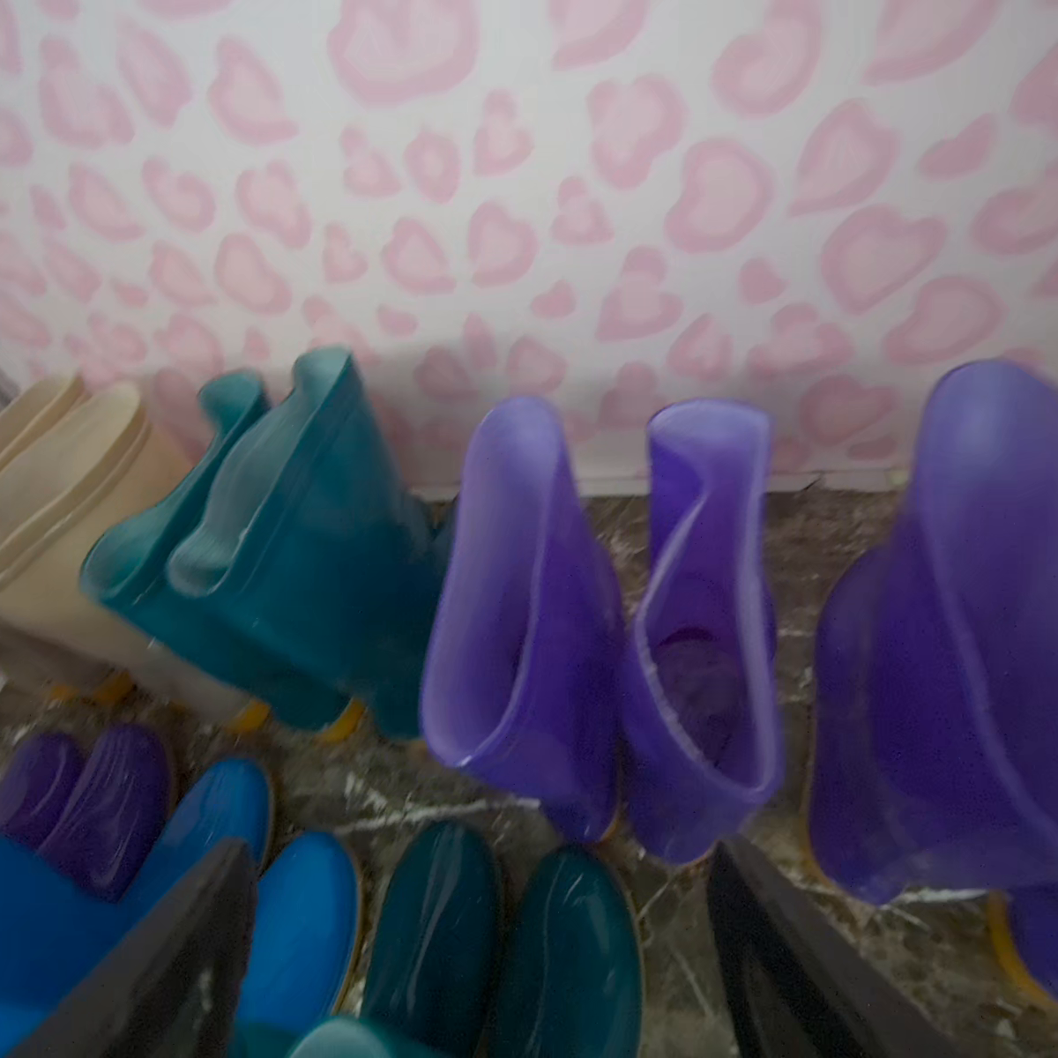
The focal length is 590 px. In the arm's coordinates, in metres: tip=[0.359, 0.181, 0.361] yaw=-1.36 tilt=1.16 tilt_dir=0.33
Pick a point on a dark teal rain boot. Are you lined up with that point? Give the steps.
Dark teal rain boot: pixel (566, 1008)
Spot straight below the gripper: (629, 996)
Gap right in the picture ≈ -0.034 m
Gap up in the picture ≈ -0.006 m
Picture right, in the arm's axes = (cos(yaw), sin(yaw)) = (cos(-1.36), sin(-1.36)) = (0.209, -0.978)
Picture up, in the arm's axes = (-sin(yaw), cos(yaw)) = (0.978, 0.209)
Move = gap right × picture right + gap up × picture up = -0.034 × (0.209, -0.978) + (-0.006) × (0.978, 0.209) = (-0.013, 0.032) m
New position = tip + move = (0.359, 0.181) + (-0.013, 0.032) = (0.346, 0.213) m
Length of the move = √((-0.013)² + 0.032²) = 0.035 m
Lined up (within 0.02 m)? 0.035 ≥ 0.02, so no
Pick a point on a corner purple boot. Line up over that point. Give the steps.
Corner purple boot: pixel (995, 765)
Spot straight below the gripper: (629, 996)
Gap right in the picture ≈ 0.120 m
Gap up in the picture ≈ 0.036 m
Picture right, in the arm's axes = (cos(yaw), sin(yaw)) = (cos(-1.36), sin(-1.36)) = (0.209, -0.978)
Picture up, in the arm's axes = (-sin(yaw), cos(yaw)) = (0.978, 0.209)
Move = gap right × picture right + gap up × picture up = 0.120 × (0.209, -0.978) + 0.036 × (0.978, 0.209) = (0.060, -0.110) m
New position = tip + move = (0.359, 0.181) + (0.060, -0.110) = (0.419, 0.071) m
Length of the move = √(0.060² + (-0.110)²) = 0.125 m
Already lined up (within 0.02 m)? 0.125 ≥ 0.02, so no
